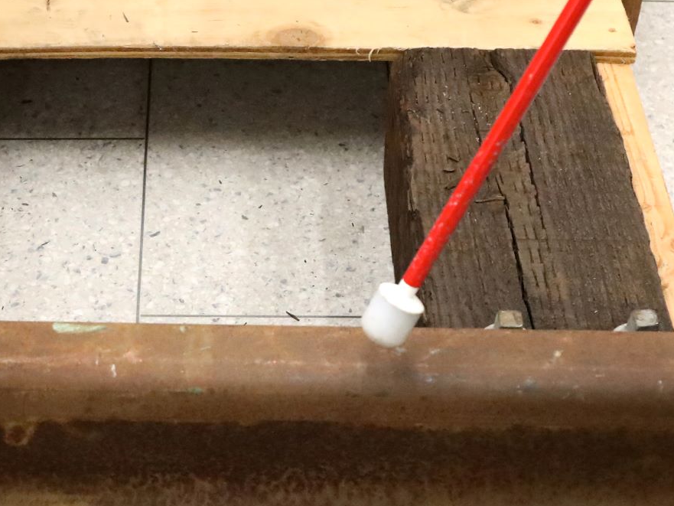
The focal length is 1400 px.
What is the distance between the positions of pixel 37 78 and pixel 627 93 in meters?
0.86

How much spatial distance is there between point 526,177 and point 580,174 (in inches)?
2.6

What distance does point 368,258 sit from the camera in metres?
1.88

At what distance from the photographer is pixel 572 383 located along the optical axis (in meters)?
1.15

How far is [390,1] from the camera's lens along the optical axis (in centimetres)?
190

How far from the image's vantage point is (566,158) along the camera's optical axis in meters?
1.70

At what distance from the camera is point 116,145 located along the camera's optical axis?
2008mm

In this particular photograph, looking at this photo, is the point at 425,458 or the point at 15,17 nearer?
the point at 425,458

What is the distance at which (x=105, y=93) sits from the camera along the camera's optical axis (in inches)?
81.9

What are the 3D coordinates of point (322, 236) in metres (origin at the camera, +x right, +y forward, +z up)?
(-0.02, 1.90, 0.02)

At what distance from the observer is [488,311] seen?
59.9 inches

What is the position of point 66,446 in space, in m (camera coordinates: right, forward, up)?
(-0.23, 1.17, -0.16)

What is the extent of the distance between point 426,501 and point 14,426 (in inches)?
14.1

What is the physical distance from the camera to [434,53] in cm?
183

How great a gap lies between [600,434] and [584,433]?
0.01m

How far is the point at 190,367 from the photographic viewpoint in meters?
1.13

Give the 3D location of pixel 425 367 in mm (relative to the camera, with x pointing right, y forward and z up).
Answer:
(70, 1143, -92)

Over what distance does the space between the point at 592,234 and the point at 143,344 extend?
660mm

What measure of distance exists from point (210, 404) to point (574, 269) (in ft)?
1.89

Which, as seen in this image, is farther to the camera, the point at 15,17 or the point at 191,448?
the point at 15,17
